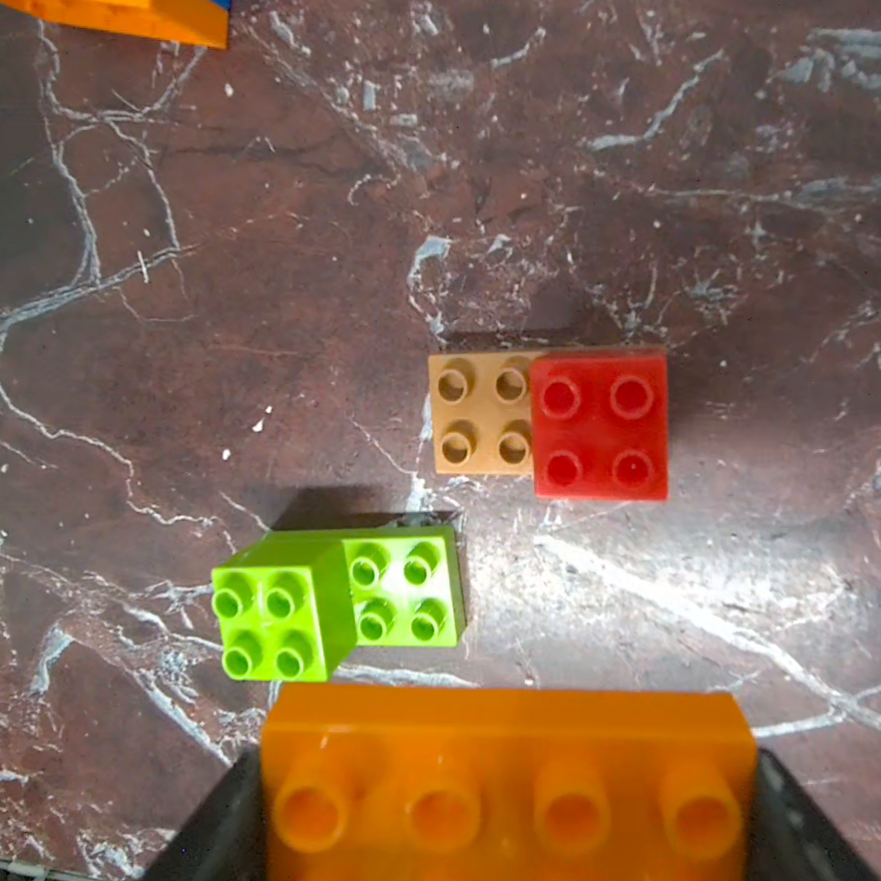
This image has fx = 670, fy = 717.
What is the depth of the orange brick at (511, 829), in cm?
8.3
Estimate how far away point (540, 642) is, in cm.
20.3
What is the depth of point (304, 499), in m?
0.213
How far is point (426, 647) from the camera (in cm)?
21.1
